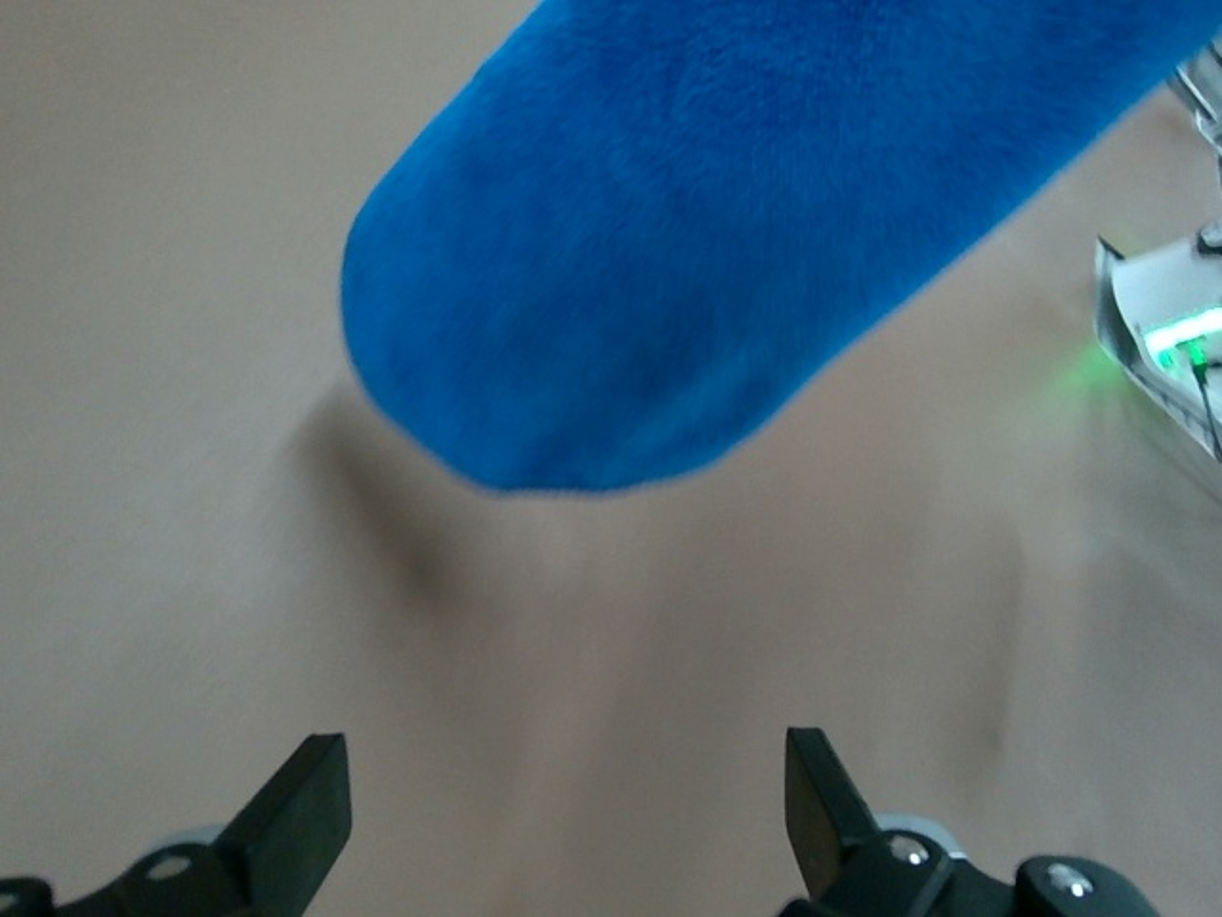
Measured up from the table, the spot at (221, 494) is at 0 cm.
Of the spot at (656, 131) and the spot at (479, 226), the spot at (656, 131) is higher.
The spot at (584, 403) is 16 cm above the table.
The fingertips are 21 cm off the table.
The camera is 37 cm above the table.
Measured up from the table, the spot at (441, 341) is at 14 cm.
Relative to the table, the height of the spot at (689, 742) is 0 cm.
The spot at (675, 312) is 20 cm above the table.
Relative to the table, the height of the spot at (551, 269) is 19 cm.
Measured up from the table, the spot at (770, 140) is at 25 cm.
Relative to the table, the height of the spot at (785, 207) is 24 cm.
